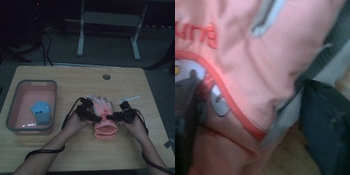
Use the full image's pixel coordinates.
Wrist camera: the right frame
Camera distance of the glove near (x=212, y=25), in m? about 0.09 m
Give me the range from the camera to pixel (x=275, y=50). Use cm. about 9 cm
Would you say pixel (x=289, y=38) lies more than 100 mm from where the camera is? no
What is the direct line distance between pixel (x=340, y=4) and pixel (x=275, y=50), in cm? about 3 cm
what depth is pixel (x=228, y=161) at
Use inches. about 3 in
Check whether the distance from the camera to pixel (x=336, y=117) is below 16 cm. yes
